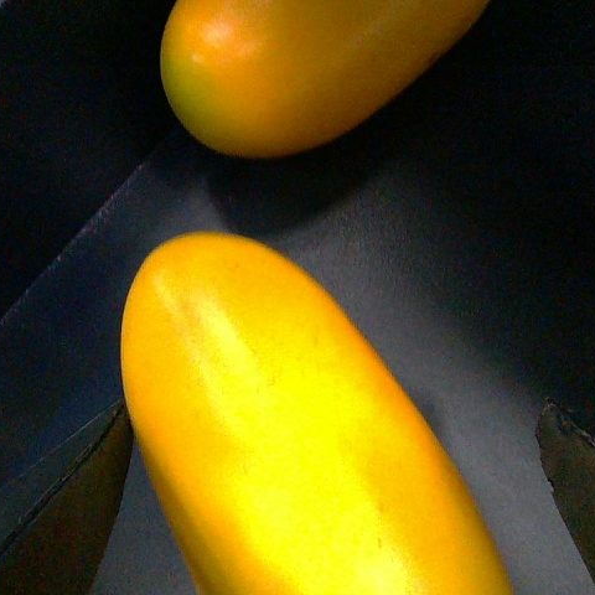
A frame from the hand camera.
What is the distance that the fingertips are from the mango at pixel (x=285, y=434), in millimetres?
Approx. 22mm.
